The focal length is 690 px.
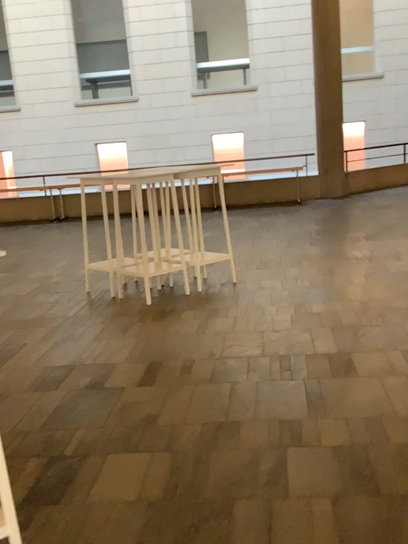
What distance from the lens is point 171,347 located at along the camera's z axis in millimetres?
4942

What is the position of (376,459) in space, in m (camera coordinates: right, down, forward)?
(0.77, 0.83, 3.08)

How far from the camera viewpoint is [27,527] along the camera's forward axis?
274 centimetres

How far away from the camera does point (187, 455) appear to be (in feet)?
10.7

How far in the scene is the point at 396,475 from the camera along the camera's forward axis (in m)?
2.92

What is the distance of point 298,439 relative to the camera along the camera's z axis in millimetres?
3348

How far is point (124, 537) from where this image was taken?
2.62m

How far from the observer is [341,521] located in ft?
8.59

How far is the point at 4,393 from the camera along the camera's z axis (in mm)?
4275

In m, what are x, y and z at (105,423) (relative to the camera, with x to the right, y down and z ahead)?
(-0.53, 0.81, 3.73)

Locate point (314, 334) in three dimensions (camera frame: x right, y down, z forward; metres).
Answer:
(0.79, 0.45, 4.95)

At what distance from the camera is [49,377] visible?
451cm
